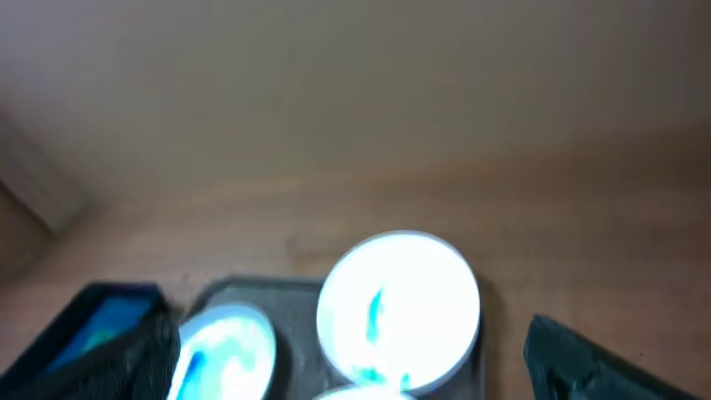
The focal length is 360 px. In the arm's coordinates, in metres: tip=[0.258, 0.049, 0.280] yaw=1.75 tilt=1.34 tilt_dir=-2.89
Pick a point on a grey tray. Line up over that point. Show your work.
Grey tray: pixel (284, 296)
Where the gripper would land: below the picture
Gap right in the picture ≈ -0.187 m
Gap up in the picture ≈ 0.257 m
Picture right, in the arm's axes = (cos(yaw), sin(yaw)) = (cos(1.75), sin(1.75)) = (-0.178, 0.984)
Picture up, in the arm's axes = (-sin(yaw), cos(yaw)) = (-0.984, -0.178)
Move = gap right × picture right + gap up × picture up = -0.187 × (-0.178, 0.984) + 0.257 × (-0.984, -0.178) = (-0.220, -0.230) m
Goal = tip + move = (0.258, 0.049) + (-0.220, -0.230) = (0.038, -0.181) m
Distance to move = √((-0.220)² + (-0.230)²) = 0.318 m
Lined up already (within 0.02 m)? 0.318 ≥ 0.02, so no
